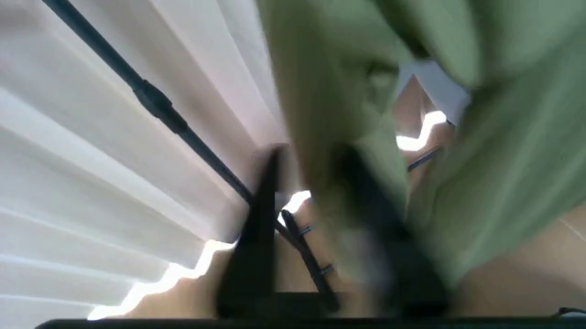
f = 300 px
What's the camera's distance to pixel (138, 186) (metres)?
0.773m
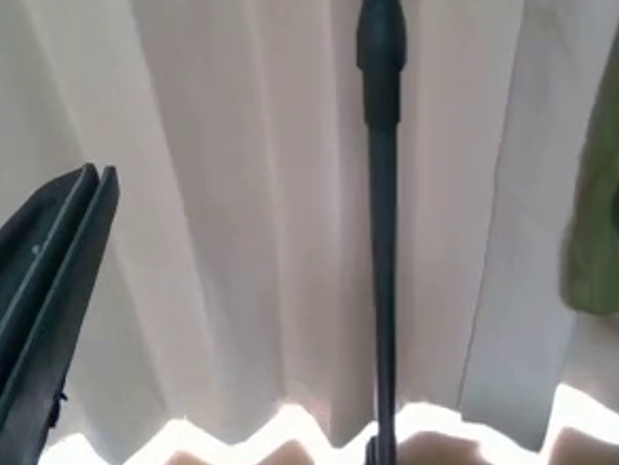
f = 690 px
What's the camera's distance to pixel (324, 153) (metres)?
0.741m
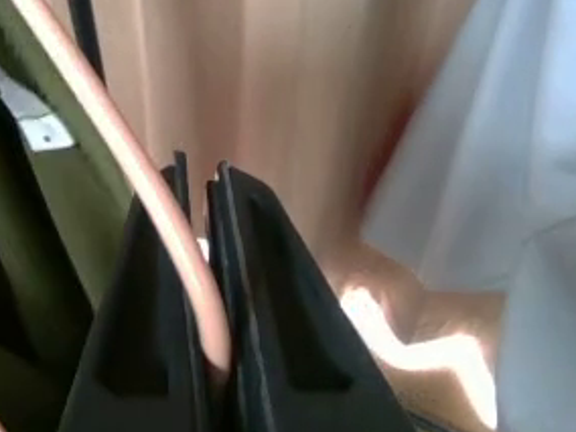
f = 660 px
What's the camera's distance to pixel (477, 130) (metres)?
0.607m
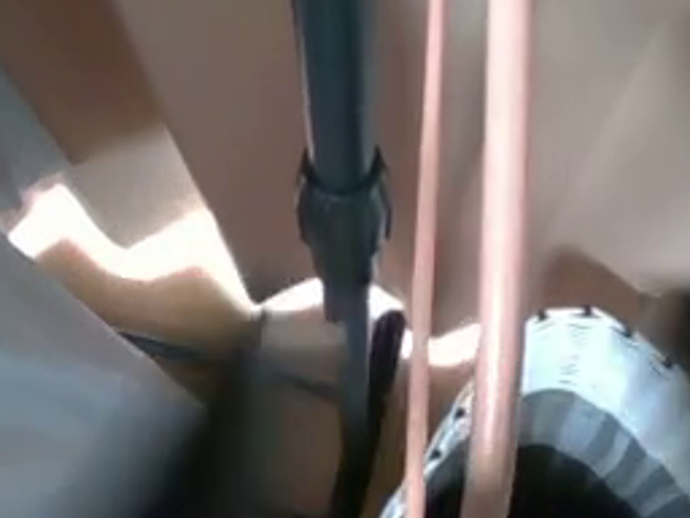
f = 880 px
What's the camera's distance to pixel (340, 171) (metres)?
0.247m
